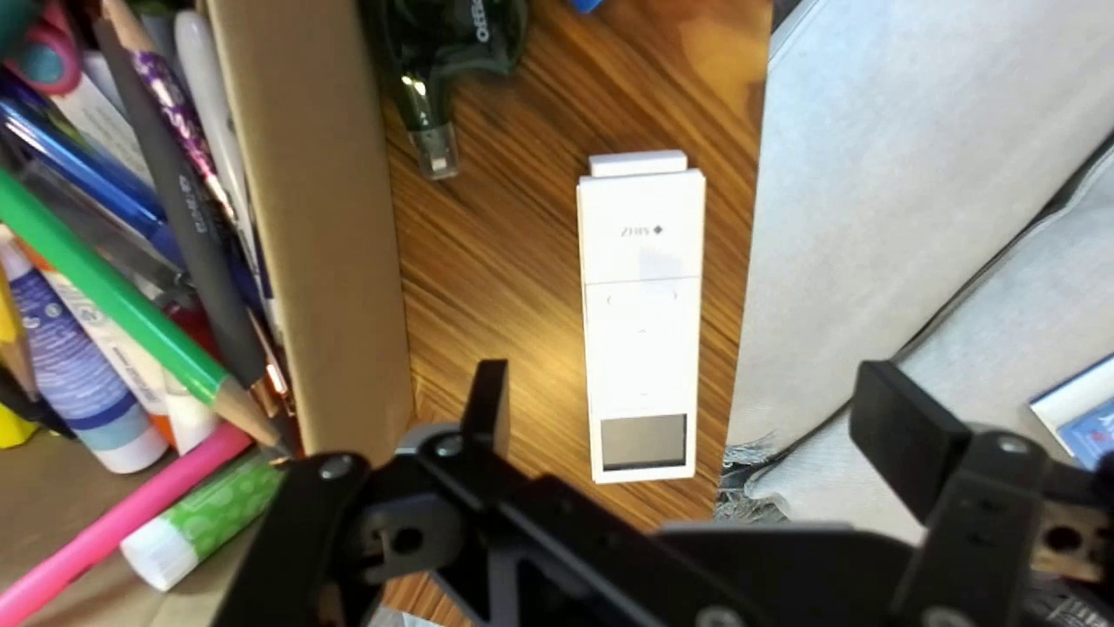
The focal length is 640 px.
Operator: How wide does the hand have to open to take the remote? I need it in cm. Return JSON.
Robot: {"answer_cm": 4.3}
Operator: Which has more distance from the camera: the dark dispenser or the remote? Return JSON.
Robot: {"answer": "remote"}
